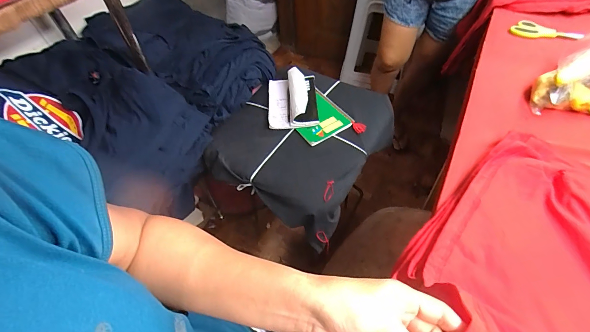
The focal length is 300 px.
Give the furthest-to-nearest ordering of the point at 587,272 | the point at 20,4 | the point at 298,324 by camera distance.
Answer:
1. the point at 20,4
2. the point at 587,272
3. the point at 298,324

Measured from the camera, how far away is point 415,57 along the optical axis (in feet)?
4.567

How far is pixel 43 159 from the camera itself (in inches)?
8.29

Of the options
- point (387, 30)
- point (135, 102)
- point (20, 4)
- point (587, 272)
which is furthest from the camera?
point (387, 30)

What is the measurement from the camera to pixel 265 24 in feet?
7.572

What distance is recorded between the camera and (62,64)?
75.9cm

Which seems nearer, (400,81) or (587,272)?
(587,272)

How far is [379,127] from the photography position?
861 millimetres

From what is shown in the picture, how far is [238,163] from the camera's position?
76.8cm

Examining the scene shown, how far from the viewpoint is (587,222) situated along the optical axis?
408 millimetres

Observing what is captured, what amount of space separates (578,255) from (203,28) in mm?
1044

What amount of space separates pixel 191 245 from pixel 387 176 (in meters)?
1.383

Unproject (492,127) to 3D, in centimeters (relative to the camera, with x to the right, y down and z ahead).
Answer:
(37.2, -7.3, 56.0)

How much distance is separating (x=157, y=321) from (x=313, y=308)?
0.373 ft

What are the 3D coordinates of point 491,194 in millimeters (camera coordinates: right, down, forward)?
(293, 42, 442)

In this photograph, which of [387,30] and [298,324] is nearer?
[298,324]

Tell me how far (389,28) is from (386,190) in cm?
74.9

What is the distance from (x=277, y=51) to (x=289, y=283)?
235.5 cm

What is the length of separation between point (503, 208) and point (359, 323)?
1.098ft

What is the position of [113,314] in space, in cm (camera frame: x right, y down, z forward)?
(-11.2, 9.2, 18.4)

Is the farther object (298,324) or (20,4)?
(20,4)

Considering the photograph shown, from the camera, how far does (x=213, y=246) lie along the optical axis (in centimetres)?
29.7

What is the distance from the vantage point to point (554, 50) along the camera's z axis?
2.256 feet
